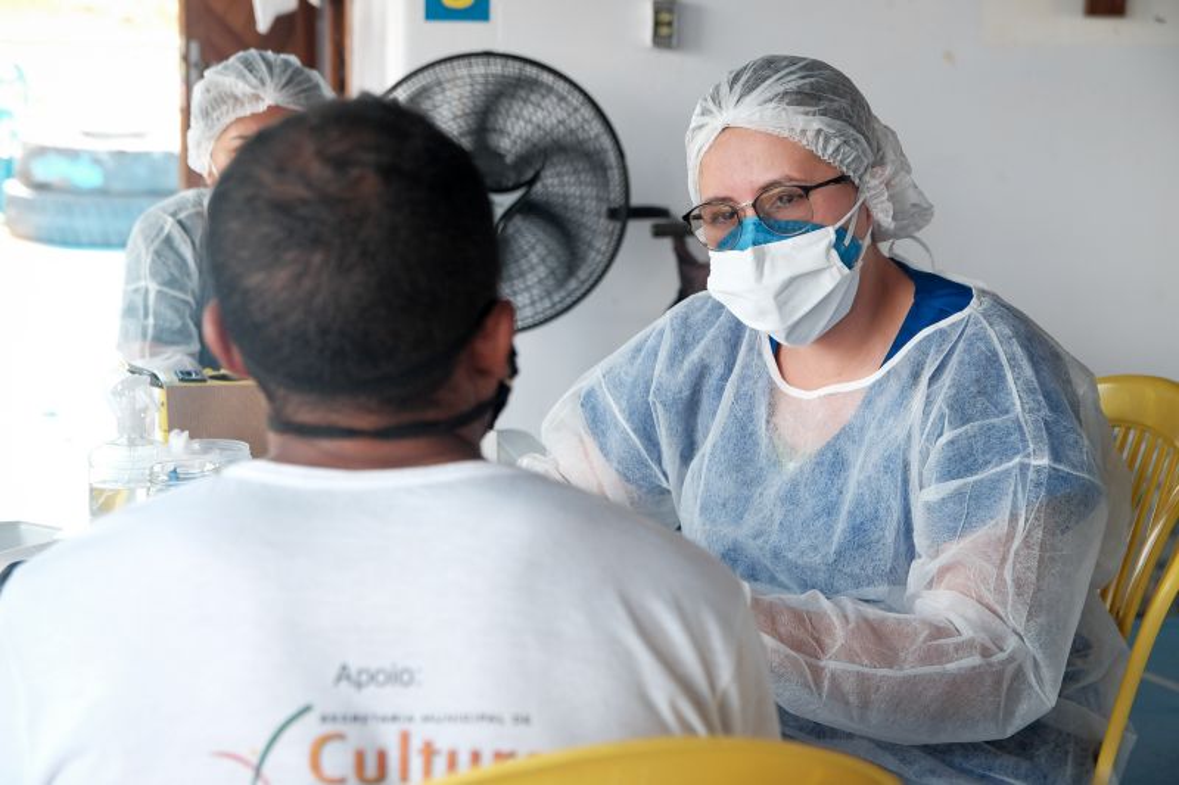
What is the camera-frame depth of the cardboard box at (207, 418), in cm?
188.4
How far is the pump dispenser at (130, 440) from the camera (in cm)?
172.0
